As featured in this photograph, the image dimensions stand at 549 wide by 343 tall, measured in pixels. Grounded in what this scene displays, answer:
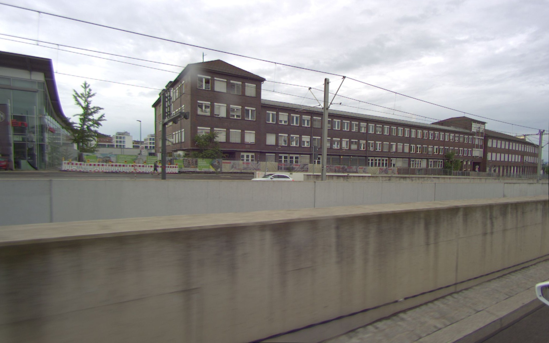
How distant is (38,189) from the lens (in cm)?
859

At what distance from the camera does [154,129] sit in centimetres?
7399

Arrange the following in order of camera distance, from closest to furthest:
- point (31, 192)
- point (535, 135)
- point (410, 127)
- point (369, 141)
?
point (31, 192)
point (535, 135)
point (369, 141)
point (410, 127)

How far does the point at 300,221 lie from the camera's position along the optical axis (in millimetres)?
13678

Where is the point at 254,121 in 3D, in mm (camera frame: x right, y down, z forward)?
(-3804, -8657, 48461)

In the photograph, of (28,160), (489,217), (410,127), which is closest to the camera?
(489,217)

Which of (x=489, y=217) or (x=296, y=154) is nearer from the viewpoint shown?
(x=489, y=217)

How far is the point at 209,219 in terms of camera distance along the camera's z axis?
11.4m

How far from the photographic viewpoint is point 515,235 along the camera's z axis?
4142 millimetres

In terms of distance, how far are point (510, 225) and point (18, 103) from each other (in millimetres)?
49452

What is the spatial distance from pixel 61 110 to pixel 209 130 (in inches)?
852

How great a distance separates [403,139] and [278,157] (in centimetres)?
3782

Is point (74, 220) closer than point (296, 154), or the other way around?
point (74, 220)

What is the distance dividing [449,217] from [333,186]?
11.6 metres

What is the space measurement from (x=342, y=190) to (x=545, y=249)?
10227mm

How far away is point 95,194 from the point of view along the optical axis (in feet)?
30.7

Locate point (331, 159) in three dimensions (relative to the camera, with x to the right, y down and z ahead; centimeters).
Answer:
(1156, -279, 5930)

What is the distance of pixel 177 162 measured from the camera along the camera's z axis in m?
39.4

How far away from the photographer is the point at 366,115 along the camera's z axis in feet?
209

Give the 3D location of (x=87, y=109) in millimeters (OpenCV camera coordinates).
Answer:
(-27218, -8865, 40449)

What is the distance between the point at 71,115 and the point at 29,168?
10518 millimetres

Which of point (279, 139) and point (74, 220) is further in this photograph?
point (279, 139)

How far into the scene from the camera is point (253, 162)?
45.4 metres
